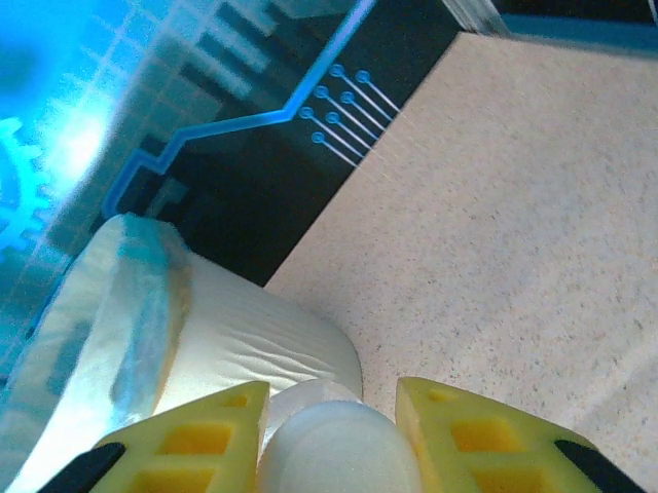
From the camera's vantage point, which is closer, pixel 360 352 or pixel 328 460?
pixel 328 460

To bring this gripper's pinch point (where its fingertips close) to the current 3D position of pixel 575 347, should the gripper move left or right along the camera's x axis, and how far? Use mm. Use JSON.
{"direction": "right", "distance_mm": 198}

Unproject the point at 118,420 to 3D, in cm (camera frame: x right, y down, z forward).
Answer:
(-14.7, 11.8, 27.7)

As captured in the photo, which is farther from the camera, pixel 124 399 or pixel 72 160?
pixel 72 160

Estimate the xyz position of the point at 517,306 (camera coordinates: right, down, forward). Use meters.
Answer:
(0.175, 0.052, 0.375)

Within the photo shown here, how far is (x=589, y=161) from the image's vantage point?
38.0 centimetres

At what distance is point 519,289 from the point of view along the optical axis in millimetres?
380

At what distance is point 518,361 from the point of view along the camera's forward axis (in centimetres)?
35.4

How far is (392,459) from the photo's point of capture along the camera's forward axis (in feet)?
0.240

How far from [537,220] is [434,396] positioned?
14.53 inches

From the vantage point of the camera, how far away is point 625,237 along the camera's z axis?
0.331m

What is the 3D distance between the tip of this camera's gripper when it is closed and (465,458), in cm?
3.8

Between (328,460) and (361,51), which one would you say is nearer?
(328,460)

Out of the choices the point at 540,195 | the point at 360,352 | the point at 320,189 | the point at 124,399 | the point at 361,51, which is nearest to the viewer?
the point at 124,399

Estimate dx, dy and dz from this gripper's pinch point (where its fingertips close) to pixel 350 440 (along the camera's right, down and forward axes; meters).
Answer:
(0.002, 0.002, -0.016)

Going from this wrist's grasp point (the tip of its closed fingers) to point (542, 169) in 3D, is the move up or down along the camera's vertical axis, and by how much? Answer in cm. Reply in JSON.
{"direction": "up", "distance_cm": 11.8}

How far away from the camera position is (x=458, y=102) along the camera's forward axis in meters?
0.549

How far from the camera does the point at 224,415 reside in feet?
0.237

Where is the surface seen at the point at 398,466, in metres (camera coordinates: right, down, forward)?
(0.012, 0.039, 0.073)

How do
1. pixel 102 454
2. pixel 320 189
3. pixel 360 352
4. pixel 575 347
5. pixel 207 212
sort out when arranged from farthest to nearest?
pixel 320 189, pixel 207 212, pixel 360 352, pixel 575 347, pixel 102 454

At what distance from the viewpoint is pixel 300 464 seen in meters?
0.074

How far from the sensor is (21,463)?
1.193 feet

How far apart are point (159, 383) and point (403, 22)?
1.832 ft

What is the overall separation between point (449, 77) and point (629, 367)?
0.449 meters

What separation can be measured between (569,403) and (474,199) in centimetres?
23.3

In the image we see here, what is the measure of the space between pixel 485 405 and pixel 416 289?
1.317 feet

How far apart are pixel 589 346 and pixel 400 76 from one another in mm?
464
